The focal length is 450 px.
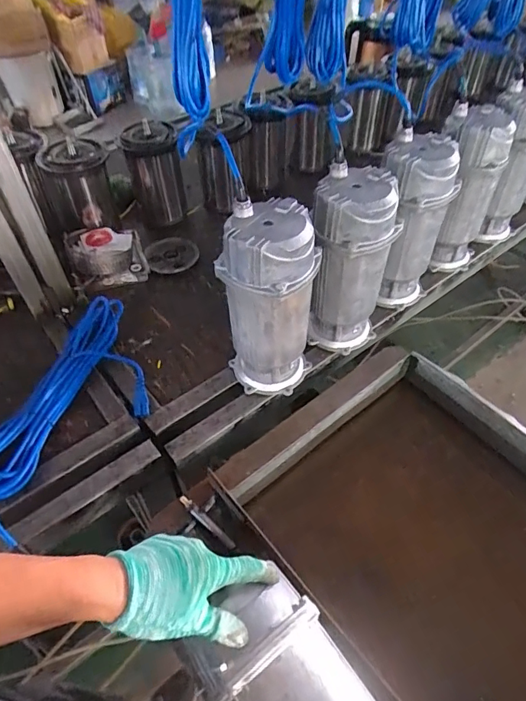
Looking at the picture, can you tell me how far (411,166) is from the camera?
0.70 m

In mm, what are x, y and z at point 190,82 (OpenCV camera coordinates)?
(-125, -460, 774)

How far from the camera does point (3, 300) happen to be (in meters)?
0.98

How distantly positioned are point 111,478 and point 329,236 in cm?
48.3

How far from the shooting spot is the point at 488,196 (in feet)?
2.84

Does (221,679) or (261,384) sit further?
(261,384)

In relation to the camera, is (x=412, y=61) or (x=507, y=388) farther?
(x=507, y=388)

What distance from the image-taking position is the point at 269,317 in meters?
0.64

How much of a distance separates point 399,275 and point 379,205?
0.25 m

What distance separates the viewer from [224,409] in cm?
75.3

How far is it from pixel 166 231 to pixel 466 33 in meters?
1.12

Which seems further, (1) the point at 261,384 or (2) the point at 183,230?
(2) the point at 183,230

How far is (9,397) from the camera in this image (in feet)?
3.15

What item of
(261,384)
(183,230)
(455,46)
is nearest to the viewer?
(261,384)

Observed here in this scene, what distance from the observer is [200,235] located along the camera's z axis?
4.016 ft

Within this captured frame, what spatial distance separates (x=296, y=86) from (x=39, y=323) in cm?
89.7

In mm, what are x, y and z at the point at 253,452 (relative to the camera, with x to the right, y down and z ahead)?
(-14, 159, 702)

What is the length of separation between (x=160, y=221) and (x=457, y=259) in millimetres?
726

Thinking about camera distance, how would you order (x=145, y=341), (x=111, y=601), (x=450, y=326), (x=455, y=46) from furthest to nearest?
(x=450, y=326), (x=455, y=46), (x=145, y=341), (x=111, y=601)

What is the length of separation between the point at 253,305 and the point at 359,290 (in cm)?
19.5

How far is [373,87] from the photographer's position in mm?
1220

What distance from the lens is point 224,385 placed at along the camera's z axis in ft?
2.57

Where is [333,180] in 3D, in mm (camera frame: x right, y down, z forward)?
(103, -249, 661)
